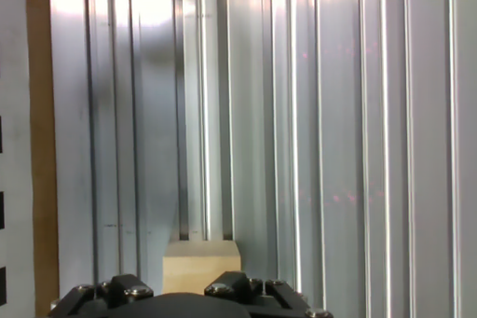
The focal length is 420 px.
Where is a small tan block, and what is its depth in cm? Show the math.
Position in the image: (197, 260)
Endpoints: (163, 267), (240, 267)
Size in pixels = 240 - 163 = 77 px
True size ≈ 5.9 cm
Distance from the camera = focal length * true size / size in pixels = 420 * 5.9 / 77 = 32.2 cm
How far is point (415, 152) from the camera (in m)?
0.37
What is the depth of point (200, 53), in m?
0.38
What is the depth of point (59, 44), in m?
0.38
